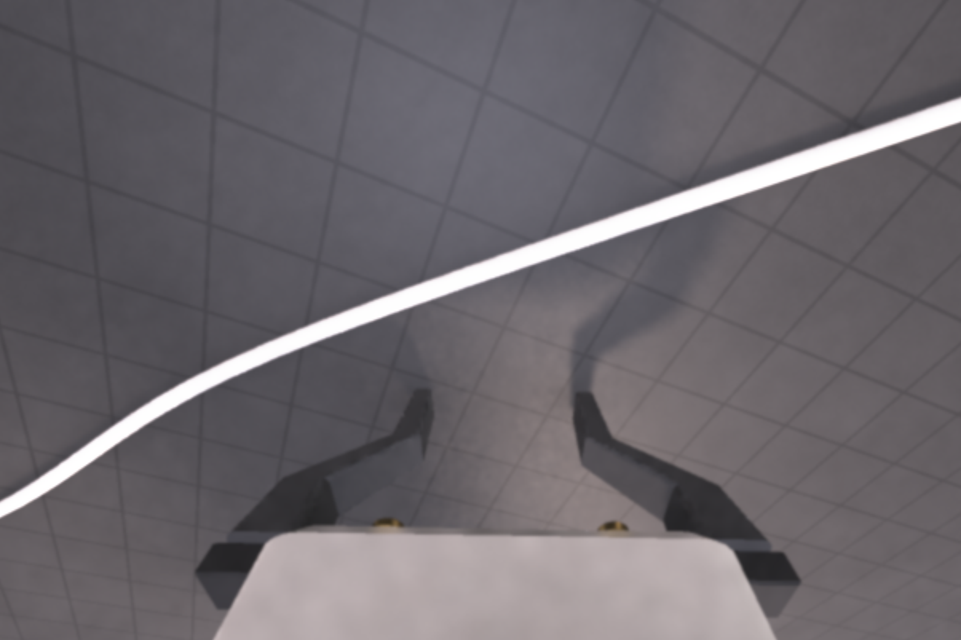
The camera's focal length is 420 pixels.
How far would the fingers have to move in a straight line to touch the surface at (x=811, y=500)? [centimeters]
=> 12 centimetres.
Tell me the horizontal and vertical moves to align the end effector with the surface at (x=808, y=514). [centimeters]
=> Move 11 centimetres to the right and 5 centimetres down.
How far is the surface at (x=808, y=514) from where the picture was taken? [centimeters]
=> I'd say 15 centimetres.
